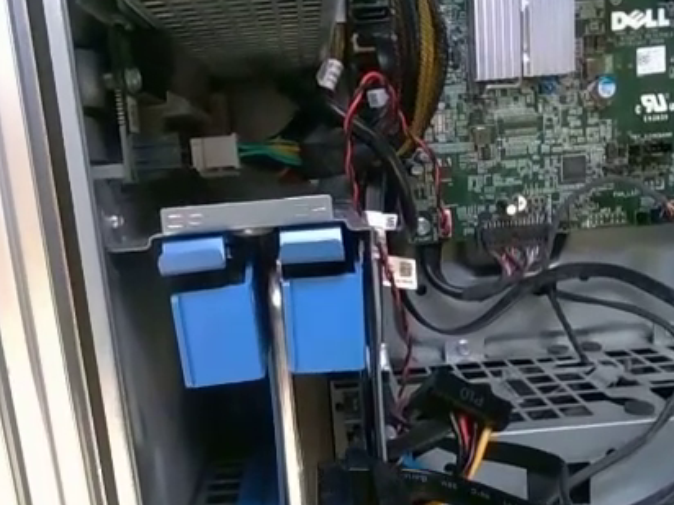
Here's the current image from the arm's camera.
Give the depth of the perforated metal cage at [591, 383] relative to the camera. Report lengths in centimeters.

28.0 cm

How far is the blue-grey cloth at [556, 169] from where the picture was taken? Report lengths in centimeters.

Not visible

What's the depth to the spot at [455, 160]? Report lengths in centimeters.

30.2 cm

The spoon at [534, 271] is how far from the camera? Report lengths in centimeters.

Spoon not found

